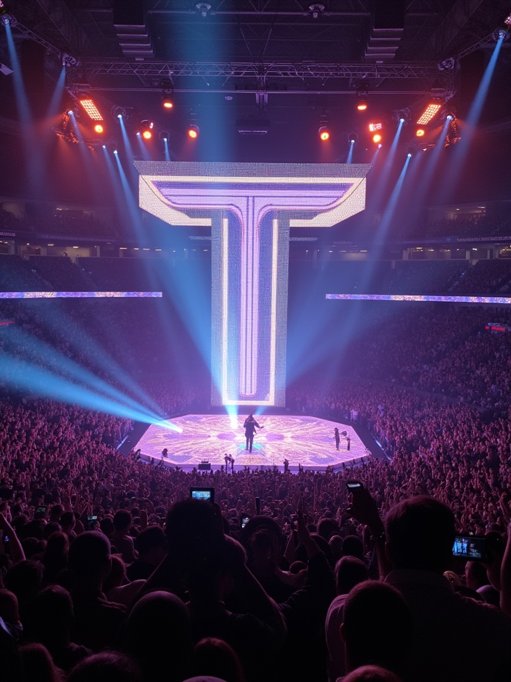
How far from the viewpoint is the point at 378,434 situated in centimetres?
2220

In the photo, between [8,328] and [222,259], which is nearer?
[222,259]

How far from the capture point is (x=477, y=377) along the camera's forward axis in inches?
984

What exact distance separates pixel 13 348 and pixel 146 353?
31.3 feet

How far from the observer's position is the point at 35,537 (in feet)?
18.6

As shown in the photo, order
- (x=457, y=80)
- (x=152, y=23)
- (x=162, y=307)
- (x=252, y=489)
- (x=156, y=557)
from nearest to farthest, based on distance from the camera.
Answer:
(x=156, y=557) < (x=252, y=489) < (x=152, y=23) < (x=457, y=80) < (x=162, y=307)

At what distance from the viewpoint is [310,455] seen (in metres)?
19.8

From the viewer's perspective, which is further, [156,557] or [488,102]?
[488,102]

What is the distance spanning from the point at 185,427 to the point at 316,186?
40.1 ft

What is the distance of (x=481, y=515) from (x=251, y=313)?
14.9 metres

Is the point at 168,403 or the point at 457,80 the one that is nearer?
the point at 457,80

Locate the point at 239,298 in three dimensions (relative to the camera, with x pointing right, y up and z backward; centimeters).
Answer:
(-69, 188, -2236)

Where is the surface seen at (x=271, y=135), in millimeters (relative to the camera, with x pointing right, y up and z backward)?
(740, 9711, -23812)

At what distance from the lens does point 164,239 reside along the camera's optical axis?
39.9 metres

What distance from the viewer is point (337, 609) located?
2561mm

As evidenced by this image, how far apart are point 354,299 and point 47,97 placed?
22.8 m

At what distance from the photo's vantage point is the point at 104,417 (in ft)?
70.4

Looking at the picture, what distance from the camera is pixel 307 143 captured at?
24.1 m

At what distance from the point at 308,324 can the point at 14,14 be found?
90.5 feet

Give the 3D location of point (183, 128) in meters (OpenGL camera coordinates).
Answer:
(-3.00, 8.90, -21.08)

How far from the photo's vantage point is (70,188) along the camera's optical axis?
36656 millimetres

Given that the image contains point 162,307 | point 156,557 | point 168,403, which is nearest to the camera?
point 156,557

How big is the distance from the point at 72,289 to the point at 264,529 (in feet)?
105
